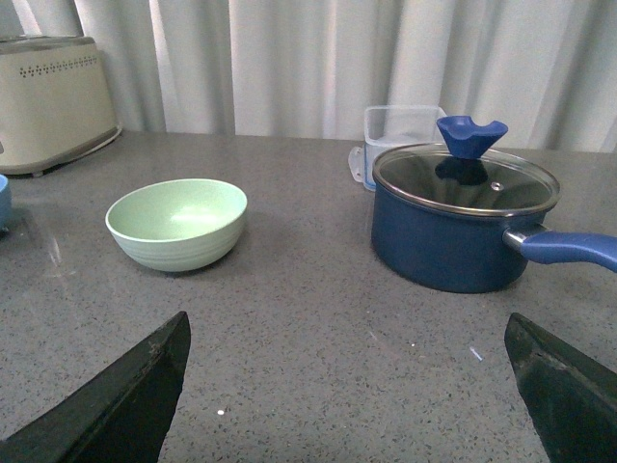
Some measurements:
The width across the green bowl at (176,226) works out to twelve centimetres.
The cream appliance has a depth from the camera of sixty-two centimetres.
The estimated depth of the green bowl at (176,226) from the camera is forty-four centimetres.
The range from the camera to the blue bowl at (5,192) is forty-one centimetres.
